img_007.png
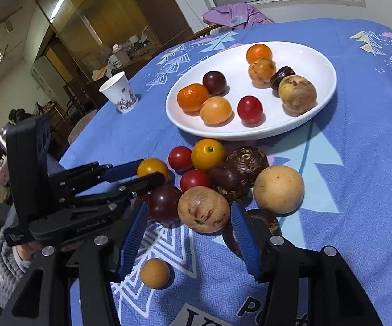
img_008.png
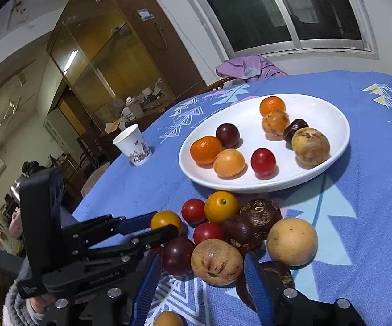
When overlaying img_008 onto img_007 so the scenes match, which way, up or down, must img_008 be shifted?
Up.
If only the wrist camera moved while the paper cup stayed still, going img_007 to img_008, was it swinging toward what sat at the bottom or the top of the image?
The top.
